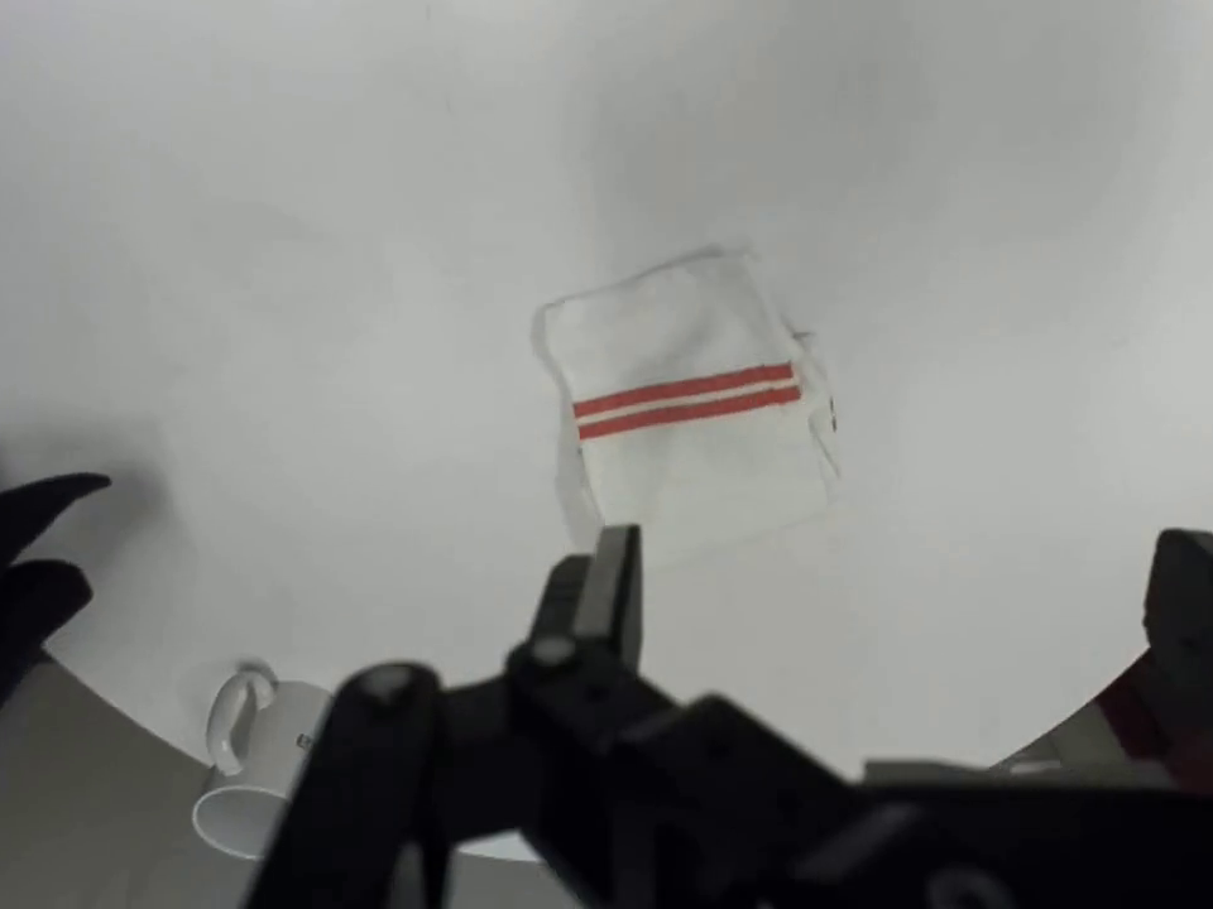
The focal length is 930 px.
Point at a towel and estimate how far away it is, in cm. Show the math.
Pixel: (696, 439)
Opposite edges: (562, 447), (821, 364)
Size in the image = √((821 - 562)² + (447 - 364)²) = 272 px
Real size ≈ 17.5 cm
Depth = focal length × real size / size in the image = 930 × 17.5 / 272 = 59.8 cm
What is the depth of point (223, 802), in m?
0.66
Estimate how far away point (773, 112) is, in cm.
49.6
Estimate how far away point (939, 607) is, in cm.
66.8
